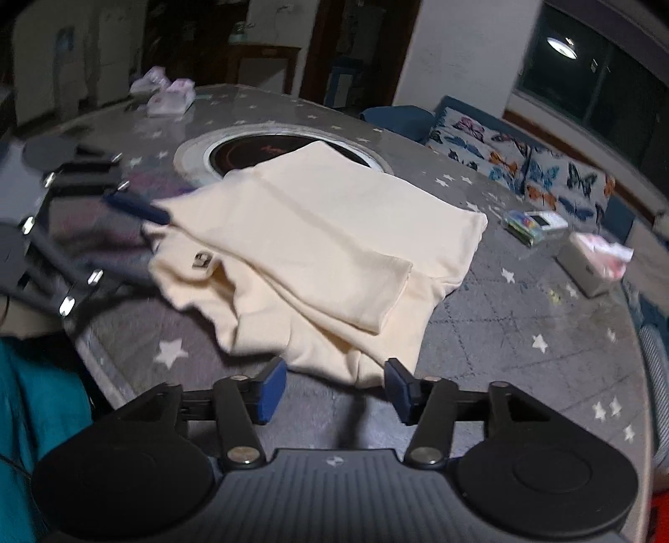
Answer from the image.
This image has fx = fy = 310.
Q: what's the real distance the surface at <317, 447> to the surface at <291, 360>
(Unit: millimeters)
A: roughly 54 millimeters
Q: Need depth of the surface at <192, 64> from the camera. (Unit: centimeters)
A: Somewhere near 244.7 centimeters.
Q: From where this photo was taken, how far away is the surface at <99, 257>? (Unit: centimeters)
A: Roughly 21.3 centimeters from the viewpoint.
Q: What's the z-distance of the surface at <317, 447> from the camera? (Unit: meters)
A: Around 0.155 meters.
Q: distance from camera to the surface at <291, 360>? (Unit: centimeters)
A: It's 18.2 centimeters away.
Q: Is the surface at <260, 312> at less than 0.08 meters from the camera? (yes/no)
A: no
